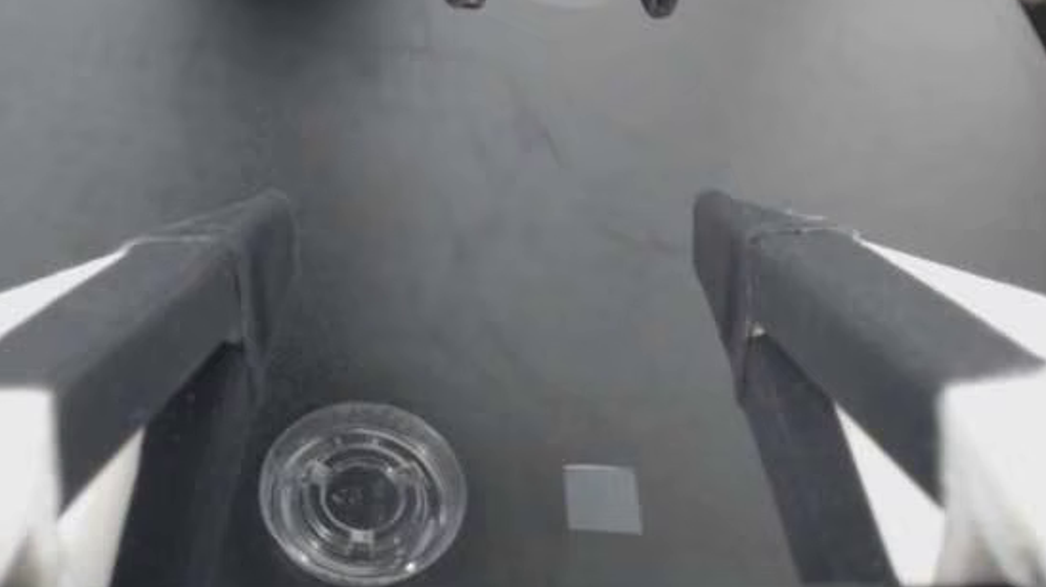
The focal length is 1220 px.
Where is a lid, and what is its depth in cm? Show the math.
Location: (362, 494)
Opposite edges: (259, 495), (467, 495)
Size in the image = 467 − 259 = 208 px
True size ≈ 4.9 cm
Distance = focal length × true size / size in the image = 1220 × 4.9 / 208 = 28.7 cm
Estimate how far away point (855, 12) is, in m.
0.492
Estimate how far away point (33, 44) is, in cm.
37.1
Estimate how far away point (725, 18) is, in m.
0.467
